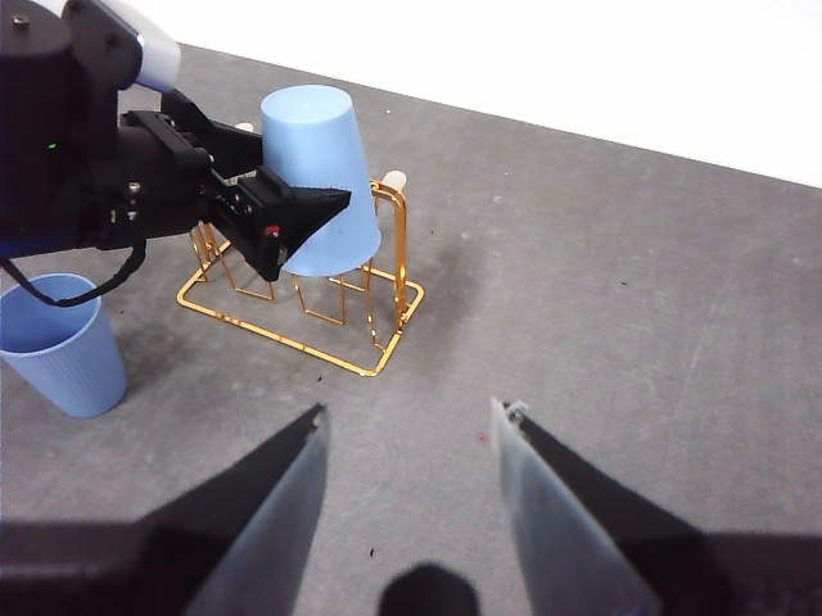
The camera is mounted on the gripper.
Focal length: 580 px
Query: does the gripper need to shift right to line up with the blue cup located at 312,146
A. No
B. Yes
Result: A
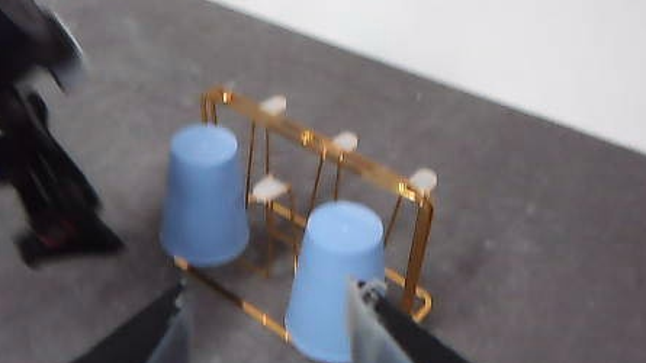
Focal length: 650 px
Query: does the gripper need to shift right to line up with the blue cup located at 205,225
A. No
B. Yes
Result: A
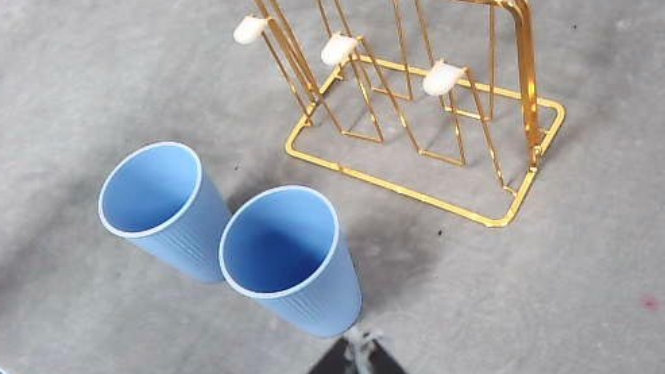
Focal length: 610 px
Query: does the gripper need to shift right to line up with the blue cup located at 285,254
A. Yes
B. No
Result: B
